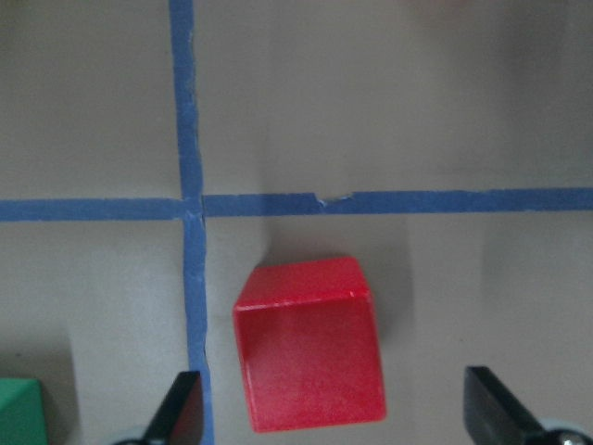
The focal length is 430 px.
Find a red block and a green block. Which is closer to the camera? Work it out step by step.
Red block: at (306, 329), depth ~ 14.9 cm
Green block: at (21, 410), depth ~ 19.5 cm
Compare the depths: 14.9 < 19.5
Closer to the camera: red block
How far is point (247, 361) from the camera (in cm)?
15.2
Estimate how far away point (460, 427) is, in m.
0.205
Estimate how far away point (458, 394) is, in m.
0.202
